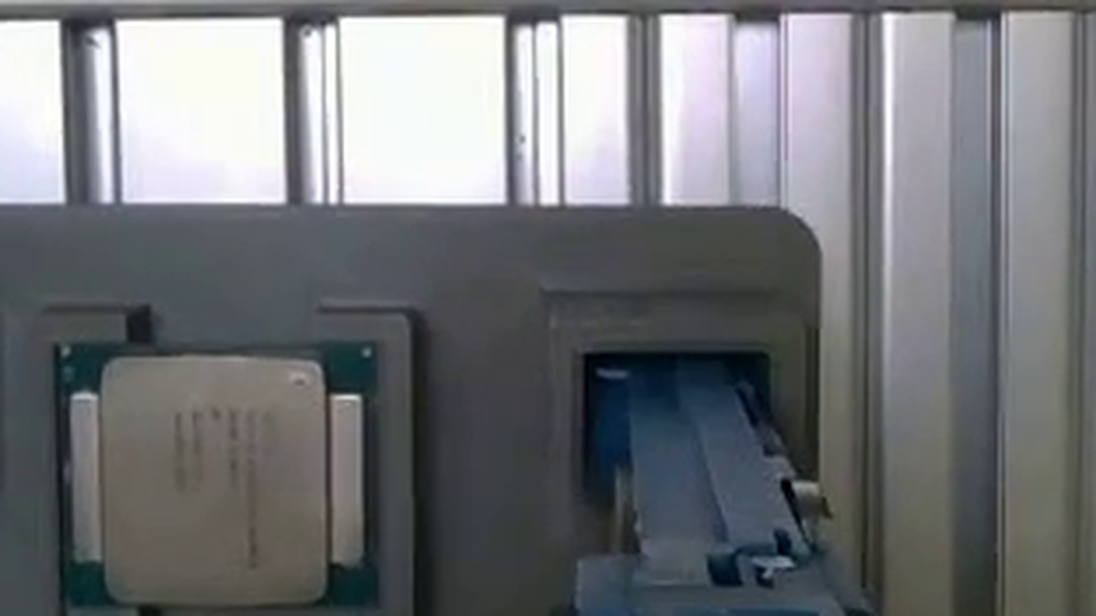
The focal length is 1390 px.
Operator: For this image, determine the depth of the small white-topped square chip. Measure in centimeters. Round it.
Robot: 22 cm
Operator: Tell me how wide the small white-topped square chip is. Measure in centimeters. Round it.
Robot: 4 cm
